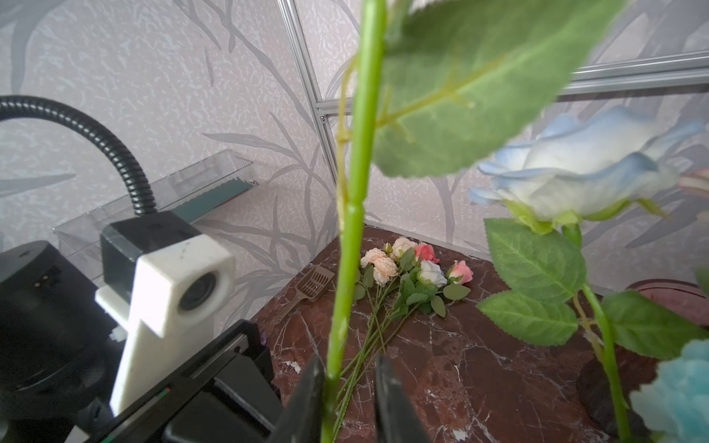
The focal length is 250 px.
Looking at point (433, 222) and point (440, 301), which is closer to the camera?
point (440, 301)

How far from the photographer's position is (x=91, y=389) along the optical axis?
5.74 inches

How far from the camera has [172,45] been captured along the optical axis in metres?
0.520

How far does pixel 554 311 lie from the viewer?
0.154m

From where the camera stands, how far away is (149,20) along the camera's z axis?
19.20 inches

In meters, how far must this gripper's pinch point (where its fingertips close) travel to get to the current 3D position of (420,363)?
0.478

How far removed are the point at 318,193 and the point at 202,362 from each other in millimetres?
757

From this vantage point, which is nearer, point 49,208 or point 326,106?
point 49,208

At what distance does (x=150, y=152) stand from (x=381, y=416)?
659 mm

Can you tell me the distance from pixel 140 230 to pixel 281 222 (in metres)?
0.710

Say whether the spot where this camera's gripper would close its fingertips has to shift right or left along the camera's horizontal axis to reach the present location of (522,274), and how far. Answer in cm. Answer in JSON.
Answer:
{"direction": "right", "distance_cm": 11.2}

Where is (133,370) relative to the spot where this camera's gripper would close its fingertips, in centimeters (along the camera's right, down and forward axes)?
(-9.4, 1.2, 1.8)

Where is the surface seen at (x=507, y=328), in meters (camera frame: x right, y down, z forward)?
(0.108, 0.065, 0.166)

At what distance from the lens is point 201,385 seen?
12.7cm

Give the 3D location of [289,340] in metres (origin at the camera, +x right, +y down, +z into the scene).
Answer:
(-0.138, 0.273, 0.624)

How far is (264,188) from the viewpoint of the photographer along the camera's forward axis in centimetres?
73.3

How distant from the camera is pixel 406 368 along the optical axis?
19.51 inches

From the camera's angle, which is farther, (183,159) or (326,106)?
(326,106)

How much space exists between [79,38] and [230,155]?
11.82 inches

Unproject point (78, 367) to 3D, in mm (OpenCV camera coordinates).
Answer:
(-152, 77, 142)

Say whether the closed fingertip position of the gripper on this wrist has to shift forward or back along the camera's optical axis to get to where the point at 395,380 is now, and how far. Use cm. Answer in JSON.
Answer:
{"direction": "back", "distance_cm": 1.7}

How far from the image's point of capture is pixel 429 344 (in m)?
0.520

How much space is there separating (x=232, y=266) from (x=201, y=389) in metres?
0.061

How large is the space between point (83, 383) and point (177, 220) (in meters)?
0.120

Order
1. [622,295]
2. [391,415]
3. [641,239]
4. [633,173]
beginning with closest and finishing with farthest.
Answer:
1. [391,415]
2. [633,173]
3. [622,295]
4. [641,239]

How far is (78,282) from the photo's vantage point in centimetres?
14.7

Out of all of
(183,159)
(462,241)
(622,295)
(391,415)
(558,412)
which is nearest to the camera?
(391,415)
